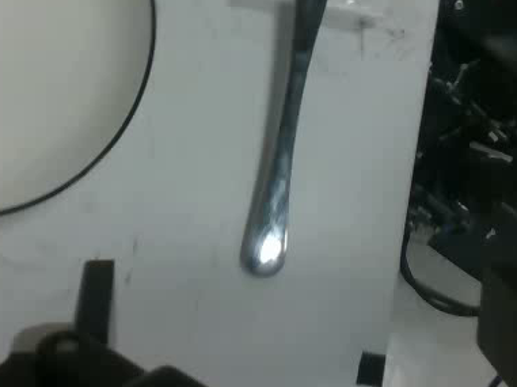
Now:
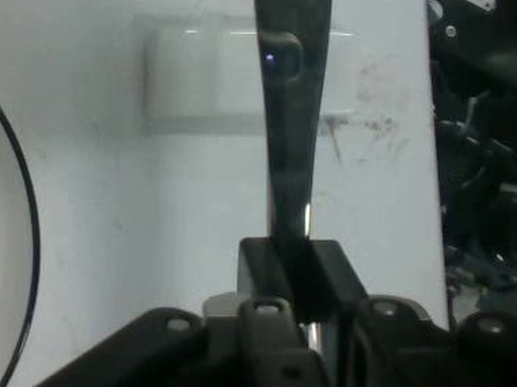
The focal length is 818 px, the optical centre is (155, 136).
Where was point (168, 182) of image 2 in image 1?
[241, 42]
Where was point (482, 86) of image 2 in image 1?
[474, 56]
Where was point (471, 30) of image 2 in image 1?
[476, 7]
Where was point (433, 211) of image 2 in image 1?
[419, 101]
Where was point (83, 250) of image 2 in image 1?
[172, 77]
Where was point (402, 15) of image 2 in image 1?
out of view
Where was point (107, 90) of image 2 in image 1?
out of view
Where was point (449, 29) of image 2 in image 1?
[458, 2]
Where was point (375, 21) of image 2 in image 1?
out of view
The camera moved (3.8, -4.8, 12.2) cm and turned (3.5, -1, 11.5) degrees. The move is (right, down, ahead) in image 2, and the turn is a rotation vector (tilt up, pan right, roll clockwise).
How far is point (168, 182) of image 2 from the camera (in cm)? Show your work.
In image 1: (241, 42)
Lens distortion: small
Without the rotation = (241, 42) rotated by (-3.5, 1, -11.5) degrees = (239, 75)
Parallax in y = 75 − 182 = -107 px
Pixels from centre = 75 − 136 = -61 px
Depth = (focal length × move down − pixels from centre × move ahead) / parallax = (818 × (-4.8) − (-61) × 12.2) / (-107) = (-3926.4 − (-744.2)) / (-107) = -3182.2 / (-107) = 29.7 cm
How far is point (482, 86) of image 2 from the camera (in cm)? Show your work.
In image 1: (474, 56)
Lens distortion: small
Without the rotation = (474, 56) rotated by (-3.5, 1, -11.5) degrees = (471, 42)
Parallax in y = 42 − 86 = -44 px
Pixels from centre = 42 − 136 = -94 px
Depth = (focal length × move down − pixels from centre × move ahead) / parallax = (818 × (-4.8) − (-94) × 12.2) / (-44) = (-3926.4 − (-1146.8)) / (-44) = -2779.6 / (-44) = 63.2 cm
